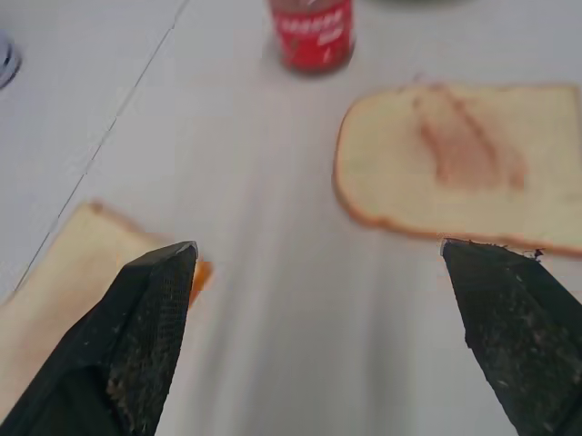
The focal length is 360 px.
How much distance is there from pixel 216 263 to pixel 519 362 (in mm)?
199

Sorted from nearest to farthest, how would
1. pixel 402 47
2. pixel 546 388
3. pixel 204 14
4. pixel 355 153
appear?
pixel 546 388 < pixel 355 153 < pixel 402 47 < pixel 204 14

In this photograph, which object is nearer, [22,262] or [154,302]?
[154,302]

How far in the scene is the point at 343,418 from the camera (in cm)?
18.8

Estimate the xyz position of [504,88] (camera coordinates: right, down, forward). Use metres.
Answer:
(0.141, -0.088, 0.235)

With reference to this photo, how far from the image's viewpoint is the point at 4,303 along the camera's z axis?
272 mm

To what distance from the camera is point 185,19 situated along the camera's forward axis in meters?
0.364

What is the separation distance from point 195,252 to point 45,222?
26.1cm

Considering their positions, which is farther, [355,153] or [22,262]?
[22,262]

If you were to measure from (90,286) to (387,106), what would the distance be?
0.788 feet

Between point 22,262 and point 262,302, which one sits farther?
point 22,262

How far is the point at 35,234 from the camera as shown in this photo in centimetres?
29.1

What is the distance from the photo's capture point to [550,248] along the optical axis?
188 mm

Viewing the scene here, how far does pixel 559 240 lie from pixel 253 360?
0.181 meters

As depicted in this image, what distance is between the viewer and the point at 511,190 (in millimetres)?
204

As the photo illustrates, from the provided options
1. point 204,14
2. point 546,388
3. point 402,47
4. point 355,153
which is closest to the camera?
point 546,388

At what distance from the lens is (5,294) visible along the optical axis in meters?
0.275

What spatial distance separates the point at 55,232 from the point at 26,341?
0.290 ft

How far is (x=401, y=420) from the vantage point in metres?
0.180

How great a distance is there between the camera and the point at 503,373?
74mm

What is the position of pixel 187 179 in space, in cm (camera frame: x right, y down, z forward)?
(-8.1, -3.2, 27.9)

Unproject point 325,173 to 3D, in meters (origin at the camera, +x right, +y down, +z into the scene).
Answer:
(0.023, -0.034, 0.253)

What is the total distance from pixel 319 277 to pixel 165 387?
154mm
